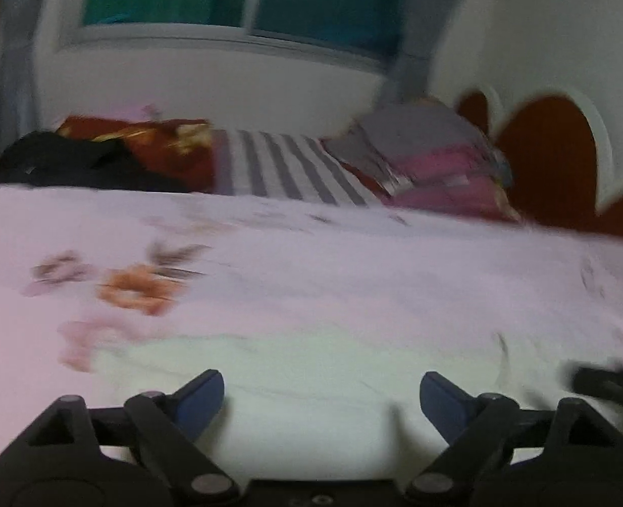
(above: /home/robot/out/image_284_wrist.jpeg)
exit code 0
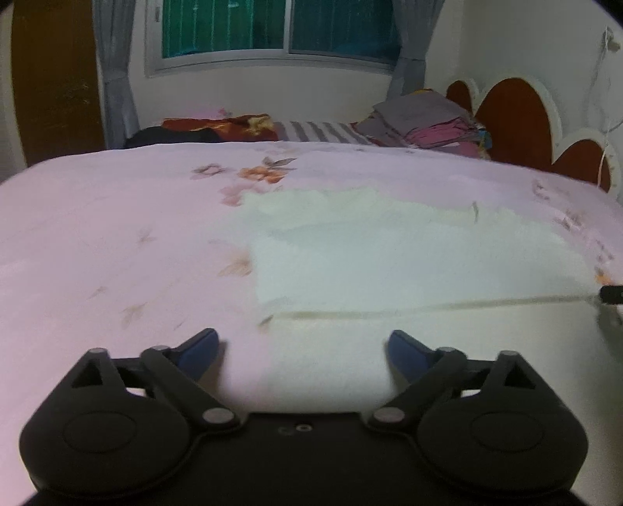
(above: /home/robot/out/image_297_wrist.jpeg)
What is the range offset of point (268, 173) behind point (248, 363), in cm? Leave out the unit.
18.4

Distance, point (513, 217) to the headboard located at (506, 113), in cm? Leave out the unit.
138.0

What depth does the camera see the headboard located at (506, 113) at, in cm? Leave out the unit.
112.1

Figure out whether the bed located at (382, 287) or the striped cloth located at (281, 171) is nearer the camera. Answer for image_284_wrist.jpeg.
bed

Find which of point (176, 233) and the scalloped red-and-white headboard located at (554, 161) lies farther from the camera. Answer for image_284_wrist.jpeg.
scalloped red-and-white headboard located at (554, 161)

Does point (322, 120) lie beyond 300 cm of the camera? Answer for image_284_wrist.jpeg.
No

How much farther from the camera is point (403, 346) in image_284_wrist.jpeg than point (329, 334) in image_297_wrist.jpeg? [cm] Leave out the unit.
6.2

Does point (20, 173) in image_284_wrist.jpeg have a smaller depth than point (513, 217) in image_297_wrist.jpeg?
No

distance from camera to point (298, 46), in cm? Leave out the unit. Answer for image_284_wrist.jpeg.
157.3

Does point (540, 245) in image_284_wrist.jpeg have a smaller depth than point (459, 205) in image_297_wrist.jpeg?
No

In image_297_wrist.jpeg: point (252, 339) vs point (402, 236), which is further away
point (402, 236)

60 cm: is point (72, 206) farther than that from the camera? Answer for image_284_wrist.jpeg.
No

